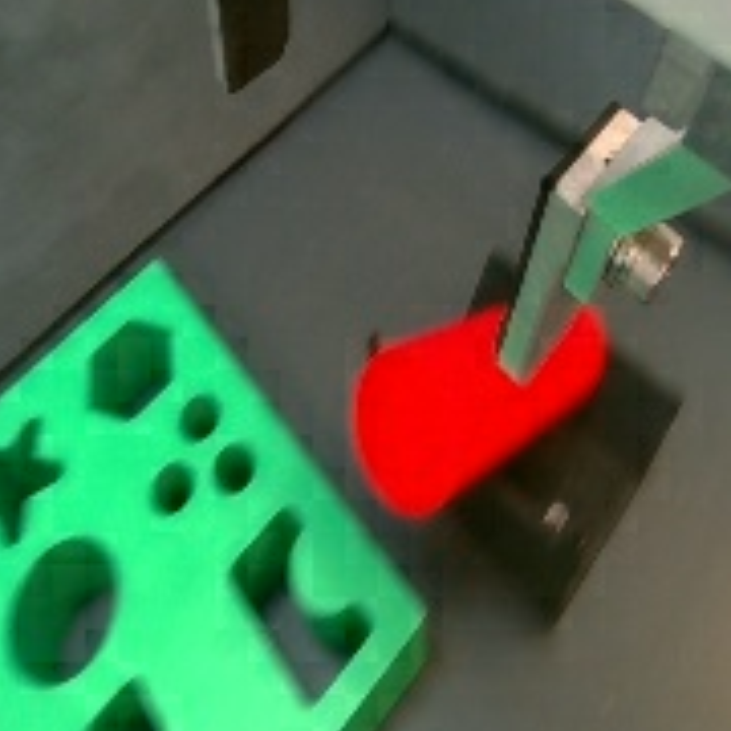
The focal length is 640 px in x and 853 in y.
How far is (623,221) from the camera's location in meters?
0.104

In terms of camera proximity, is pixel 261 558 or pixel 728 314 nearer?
pixel 261 558

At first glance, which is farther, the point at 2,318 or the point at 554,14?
the point at 554,14

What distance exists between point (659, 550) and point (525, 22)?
29.9 cm

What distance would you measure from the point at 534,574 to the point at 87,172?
349 millimetres

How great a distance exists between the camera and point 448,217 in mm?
447

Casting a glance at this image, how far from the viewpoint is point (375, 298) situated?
42.3 cm

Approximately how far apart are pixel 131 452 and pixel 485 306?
0.694ft

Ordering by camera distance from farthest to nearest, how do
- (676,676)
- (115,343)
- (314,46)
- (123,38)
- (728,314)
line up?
(314,46) → (123,38) → (728,314) → (115,343) → (676,676)

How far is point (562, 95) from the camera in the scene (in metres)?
0.461

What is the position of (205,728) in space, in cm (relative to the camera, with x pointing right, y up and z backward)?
(-6.7, -11.3, -26.8)

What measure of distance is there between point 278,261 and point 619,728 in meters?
0.288

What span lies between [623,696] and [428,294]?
20.3cm

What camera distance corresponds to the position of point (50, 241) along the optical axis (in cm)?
42.4

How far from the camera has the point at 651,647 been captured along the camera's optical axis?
1.036 feet

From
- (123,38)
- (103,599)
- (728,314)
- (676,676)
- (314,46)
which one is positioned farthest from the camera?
(314,46)

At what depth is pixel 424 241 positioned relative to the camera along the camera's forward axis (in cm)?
44.0

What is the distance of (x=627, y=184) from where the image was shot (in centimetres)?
10.1

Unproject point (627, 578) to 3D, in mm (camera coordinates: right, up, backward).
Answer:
(131, -80, -331)

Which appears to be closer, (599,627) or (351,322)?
(599,627)

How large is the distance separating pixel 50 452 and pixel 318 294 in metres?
0.181

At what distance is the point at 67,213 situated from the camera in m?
0.427

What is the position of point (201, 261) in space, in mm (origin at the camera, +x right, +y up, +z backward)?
(-118, 56, -450)
